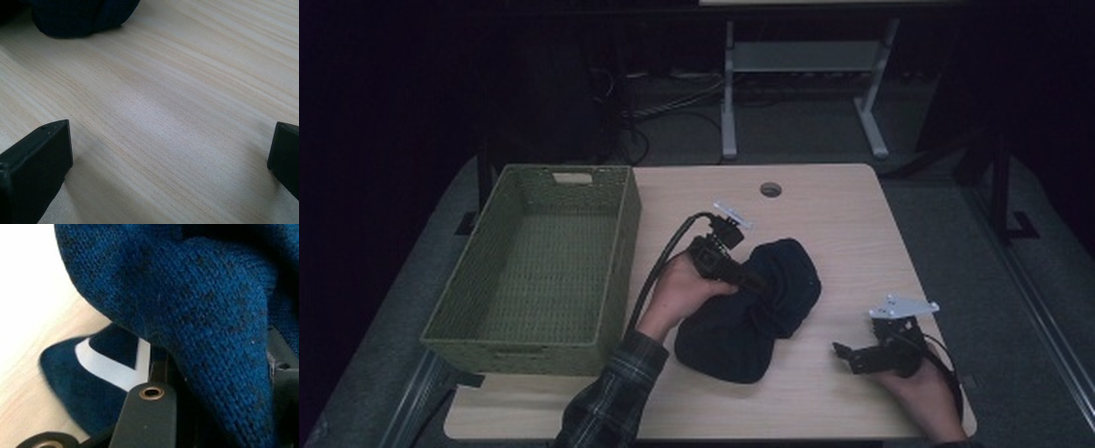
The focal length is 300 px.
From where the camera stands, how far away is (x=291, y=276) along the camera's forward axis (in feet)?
0.291

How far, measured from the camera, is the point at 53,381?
184 millimetres

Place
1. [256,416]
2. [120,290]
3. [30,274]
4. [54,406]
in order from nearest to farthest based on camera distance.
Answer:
[256,416] → [120,290] → [54,406] → [30,274]

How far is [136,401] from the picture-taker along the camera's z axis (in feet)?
0.240

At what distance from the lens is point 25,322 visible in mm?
196

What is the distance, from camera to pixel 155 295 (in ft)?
0.273

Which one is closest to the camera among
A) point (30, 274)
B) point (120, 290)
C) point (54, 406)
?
point (120, 290)

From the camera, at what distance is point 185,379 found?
0.077 meters

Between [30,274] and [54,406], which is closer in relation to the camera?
[54,406]

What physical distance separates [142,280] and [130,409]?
37 millimetres

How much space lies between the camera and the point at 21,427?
17.8 cm

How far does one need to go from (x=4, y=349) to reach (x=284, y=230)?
0.167 meters

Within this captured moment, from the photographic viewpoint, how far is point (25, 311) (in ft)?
0.650

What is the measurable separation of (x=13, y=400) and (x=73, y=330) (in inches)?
2.05

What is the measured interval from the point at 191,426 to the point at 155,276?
0.042 m

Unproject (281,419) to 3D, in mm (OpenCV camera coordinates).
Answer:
(35, 23, 77)

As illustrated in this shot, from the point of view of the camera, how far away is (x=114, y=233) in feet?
0.307

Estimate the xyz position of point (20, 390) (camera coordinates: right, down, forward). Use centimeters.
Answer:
(-7.2, 3.1, 18.3)

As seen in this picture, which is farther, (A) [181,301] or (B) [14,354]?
(B) [14,354]

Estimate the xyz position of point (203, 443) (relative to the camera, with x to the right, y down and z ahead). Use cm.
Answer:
(1.4, 2.8, 7.8)

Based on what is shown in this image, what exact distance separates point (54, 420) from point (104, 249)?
4.89 inches

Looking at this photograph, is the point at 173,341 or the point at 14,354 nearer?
the point at 173,341

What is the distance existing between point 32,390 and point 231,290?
0.147 metres
